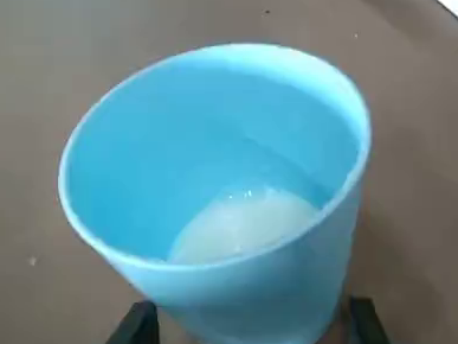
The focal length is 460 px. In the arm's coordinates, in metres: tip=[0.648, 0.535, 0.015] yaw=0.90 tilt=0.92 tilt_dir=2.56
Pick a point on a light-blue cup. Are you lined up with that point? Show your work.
Light-blue cup: pixel (207, 121)
Where the gripper would land if it went straight down: (261, 328)
Error right in the image ≈ -0.010 m
Error up in the image ≈ 0.042 m
Image right, in the arm's axes = (cos(yaw), sin(yaw)) = (cos(0.90), sin(0.90)) = (0.622, 0.783)
Image up, in the arm's axes = (-sin(yaw), cos(yaw)) = (-0.783, 0.622)
Move = error right * image right + error up * image up = -0.010 * (0.622, 0.783) + 0.042 * (-0.783, 0.622) = (-0.039, 0.018) m
New position = tip + move = (0.648, 0.535) + (-0.039, 0.018) = (0.609, 0.553) m
Distance to move = sqrt((-0.039)^2 + 0.018^2) = 0.043 m
Lined up (within 0.02 m)? 0.043 >= 0.02, so no
